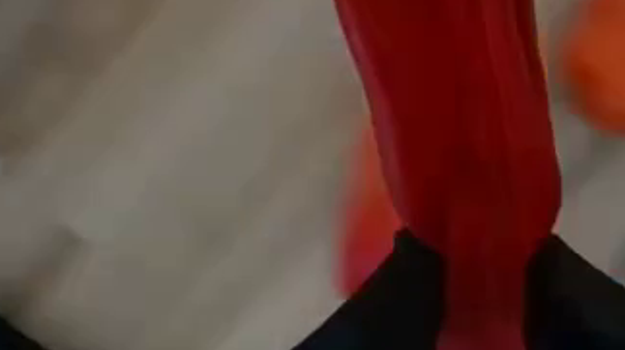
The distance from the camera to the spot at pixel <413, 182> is 9.8 cm.
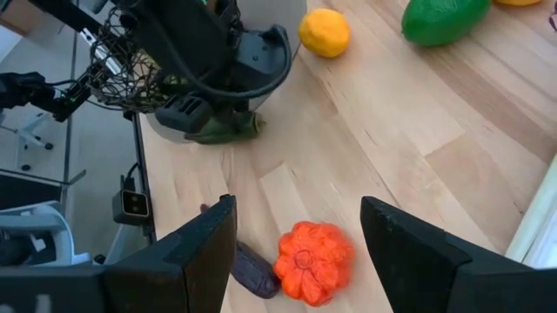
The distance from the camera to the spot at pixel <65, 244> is 111.2 cm.
